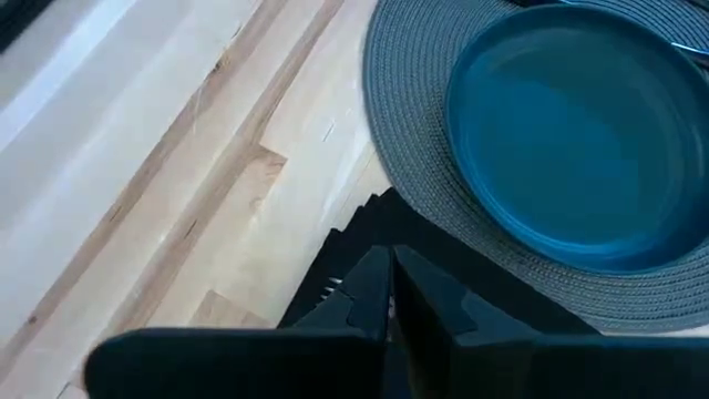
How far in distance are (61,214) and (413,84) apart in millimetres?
269

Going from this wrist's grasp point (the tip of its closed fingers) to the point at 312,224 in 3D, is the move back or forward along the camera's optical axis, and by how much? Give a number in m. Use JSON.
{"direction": "forward", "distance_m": 0.139}

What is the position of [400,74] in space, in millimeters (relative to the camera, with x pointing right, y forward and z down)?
(34, 286, -103)

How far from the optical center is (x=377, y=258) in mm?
93

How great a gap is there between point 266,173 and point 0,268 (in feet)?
0.586

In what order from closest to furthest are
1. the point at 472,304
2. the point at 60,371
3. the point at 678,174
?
the point at 472,304, the point at 60,371, the point at 678,174

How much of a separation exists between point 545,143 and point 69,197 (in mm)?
345

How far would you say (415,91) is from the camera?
0.926 ft

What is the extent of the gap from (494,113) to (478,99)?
1.7 centimetres

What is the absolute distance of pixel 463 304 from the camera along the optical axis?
0.224ft

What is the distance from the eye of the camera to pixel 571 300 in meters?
0.242

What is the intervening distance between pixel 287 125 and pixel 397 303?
0.669 ft

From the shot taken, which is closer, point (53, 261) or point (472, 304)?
point (472, 304)

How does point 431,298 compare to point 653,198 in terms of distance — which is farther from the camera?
point 653,198

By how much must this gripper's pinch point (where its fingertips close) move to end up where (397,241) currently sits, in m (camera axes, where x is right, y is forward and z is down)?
(0.016, 0.130, 0.006)

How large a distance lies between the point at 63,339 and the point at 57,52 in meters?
0.215

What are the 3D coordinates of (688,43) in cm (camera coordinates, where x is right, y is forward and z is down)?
(28.6, 30.8, -13.8)

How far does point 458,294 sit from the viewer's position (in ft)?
0.239

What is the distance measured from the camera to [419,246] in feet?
0.782

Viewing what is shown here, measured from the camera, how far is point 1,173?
24.6cm

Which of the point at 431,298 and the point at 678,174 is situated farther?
the point at 678,174

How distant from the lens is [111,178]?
24.9cm

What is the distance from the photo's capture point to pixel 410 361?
8.3cm

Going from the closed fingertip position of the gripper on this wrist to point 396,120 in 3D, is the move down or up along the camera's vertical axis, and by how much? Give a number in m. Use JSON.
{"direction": "up", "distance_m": 0.083}

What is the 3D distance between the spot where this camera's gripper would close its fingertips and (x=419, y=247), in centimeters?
13.3

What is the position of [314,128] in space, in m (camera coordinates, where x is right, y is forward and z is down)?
(-0.033, 0.269, -0.057)

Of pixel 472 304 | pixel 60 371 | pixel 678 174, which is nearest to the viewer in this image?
pixel 472 304
